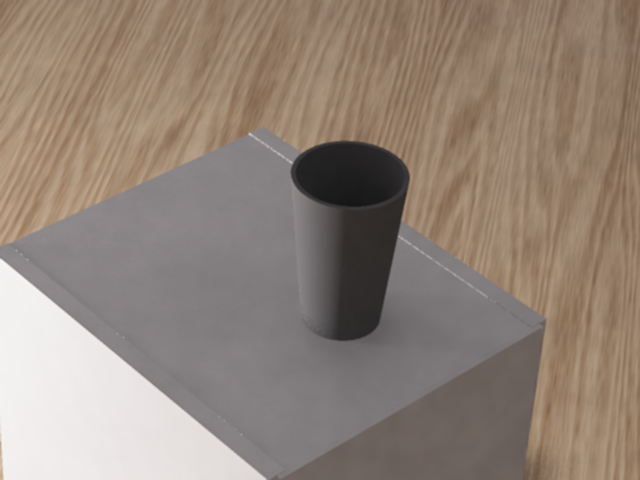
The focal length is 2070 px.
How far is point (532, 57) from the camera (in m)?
2.67
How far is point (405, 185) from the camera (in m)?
1.25
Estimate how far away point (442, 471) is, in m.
1.32
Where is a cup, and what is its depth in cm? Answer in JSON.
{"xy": [346, 236], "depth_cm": 124.2}
